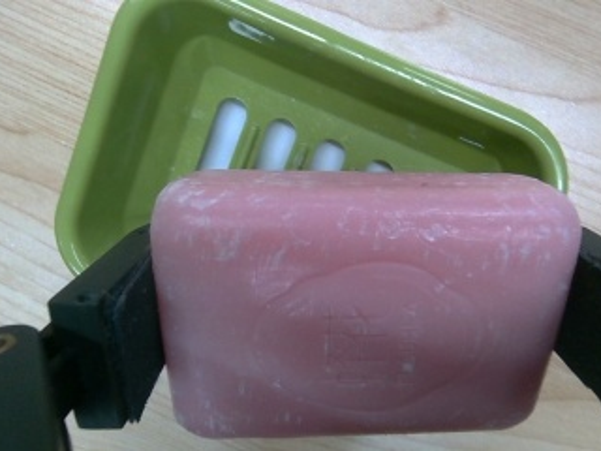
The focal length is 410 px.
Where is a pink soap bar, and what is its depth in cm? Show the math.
Position in the image: (363, 288)
Endpoints: (160, 304), (562, 304)
Size in the image = 562 - 160 = 402 px
Physical size ≈ 6.9 cm
Depth = focal length × physical size / size in the image = 410 × 6.9 / 402 = 7.0 cm
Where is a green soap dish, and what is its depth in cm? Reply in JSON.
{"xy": [222, 70], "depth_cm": 12.9}
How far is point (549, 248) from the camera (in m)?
0.066
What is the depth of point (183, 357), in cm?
7.2
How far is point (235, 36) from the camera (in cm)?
11.3
